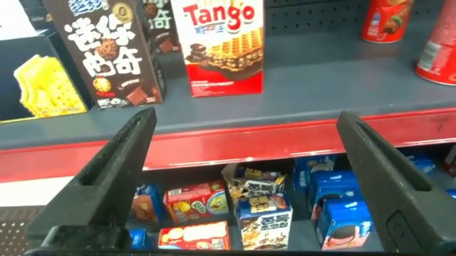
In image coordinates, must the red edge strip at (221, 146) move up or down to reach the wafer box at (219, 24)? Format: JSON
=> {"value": "up"}
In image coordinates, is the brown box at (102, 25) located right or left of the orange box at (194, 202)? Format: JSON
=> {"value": "left"}
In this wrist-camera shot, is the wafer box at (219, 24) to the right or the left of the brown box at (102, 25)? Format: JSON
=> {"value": "right"}
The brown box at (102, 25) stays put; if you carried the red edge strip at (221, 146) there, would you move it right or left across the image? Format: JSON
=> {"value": "left"}
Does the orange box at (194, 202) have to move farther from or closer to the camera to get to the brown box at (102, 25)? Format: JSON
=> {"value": "closer"}
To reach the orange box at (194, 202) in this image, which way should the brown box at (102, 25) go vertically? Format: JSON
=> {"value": "down"}
